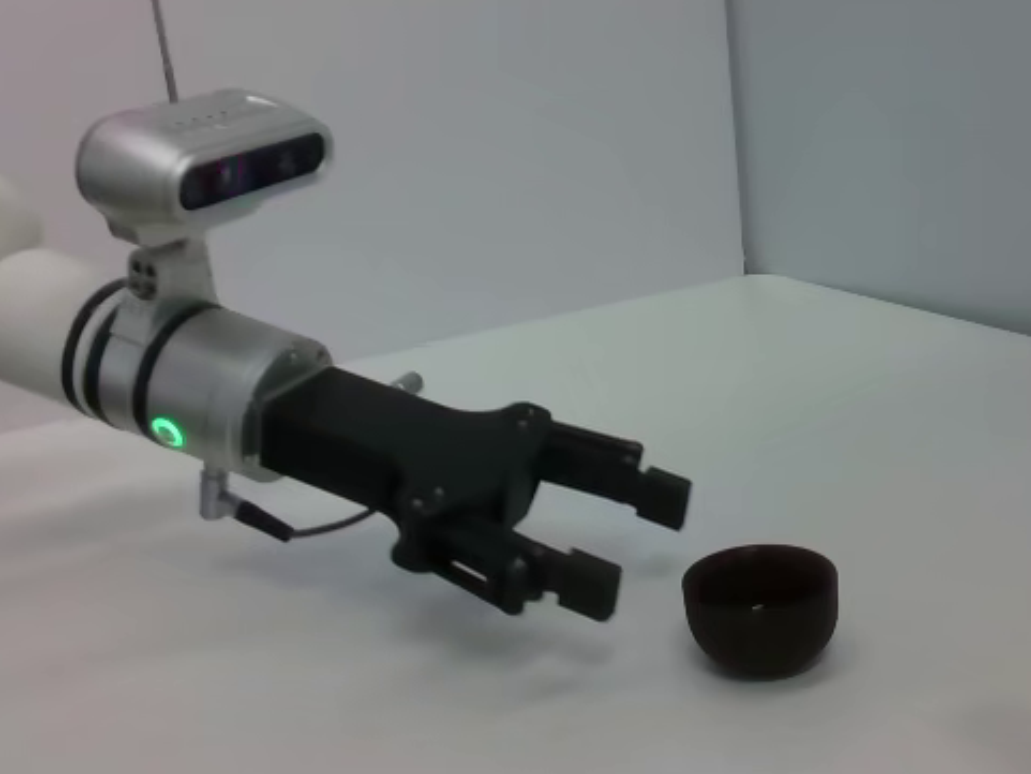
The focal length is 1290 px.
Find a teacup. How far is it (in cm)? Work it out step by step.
Pixel: (761, 607)
Endpoints: (686, 613), (837, 613)
Size in pixels = 837 − 686 = 151 px
True size ≈ 4.8 cm
Distance = focal length × true size ÷ size in pixels = 1290 × 4.8 ÷ 151 = 41.0 cm
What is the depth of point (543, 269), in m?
0.922
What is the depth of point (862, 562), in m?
0.497
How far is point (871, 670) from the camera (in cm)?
42.0
